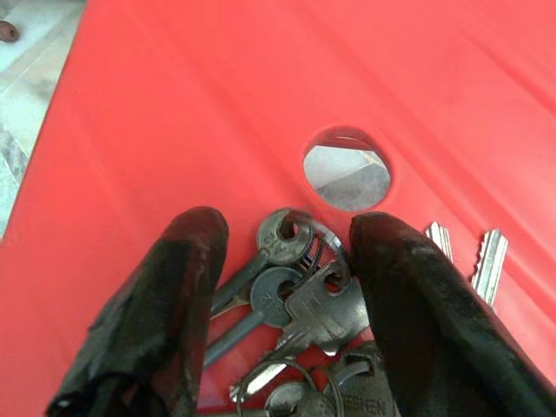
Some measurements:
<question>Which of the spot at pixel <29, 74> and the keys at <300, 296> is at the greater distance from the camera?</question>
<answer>The spot at pixel <29, 74></answer>
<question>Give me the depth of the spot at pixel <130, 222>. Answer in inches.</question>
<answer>Approx. 4.8 inches</answer>
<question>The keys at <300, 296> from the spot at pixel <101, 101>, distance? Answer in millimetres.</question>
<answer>Approx. 111 millimetres</answer>
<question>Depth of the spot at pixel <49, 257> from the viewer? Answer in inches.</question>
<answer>Approx. 4.8 inches</answer>
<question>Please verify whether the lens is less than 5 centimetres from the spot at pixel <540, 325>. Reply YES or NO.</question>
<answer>NO</answer>
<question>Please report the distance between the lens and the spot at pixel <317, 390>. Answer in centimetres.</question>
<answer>Approx. 9.5 centimetres</answer>
